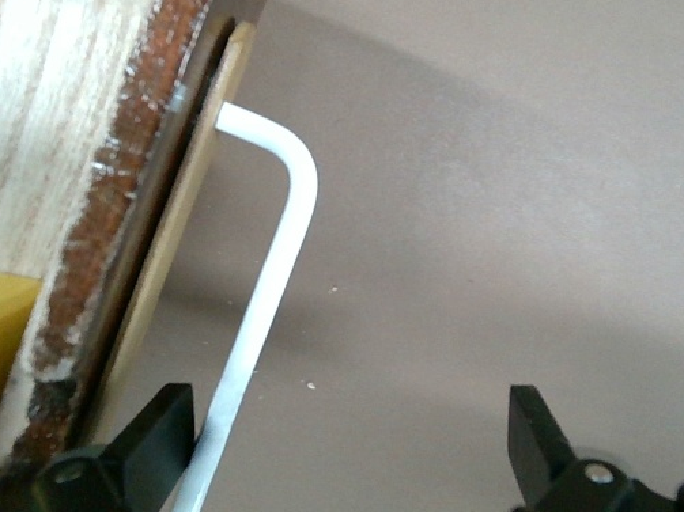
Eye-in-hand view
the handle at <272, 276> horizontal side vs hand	left
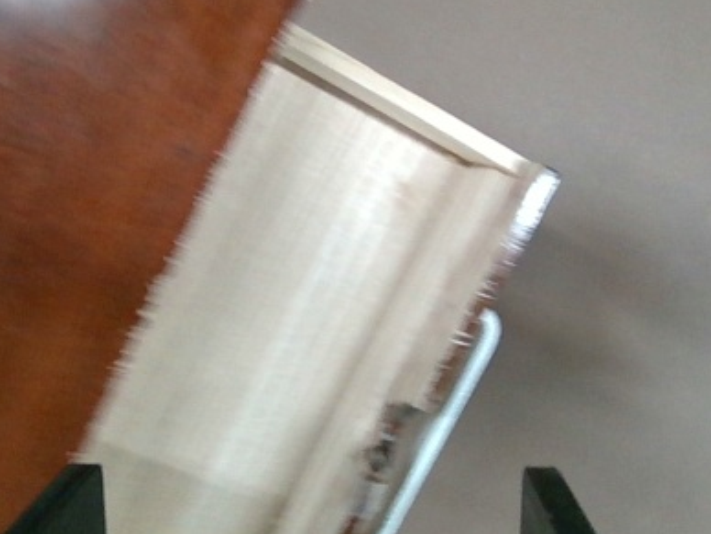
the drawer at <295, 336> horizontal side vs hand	left
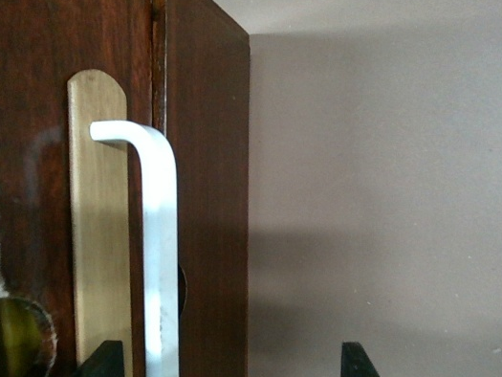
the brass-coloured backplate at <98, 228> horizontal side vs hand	left
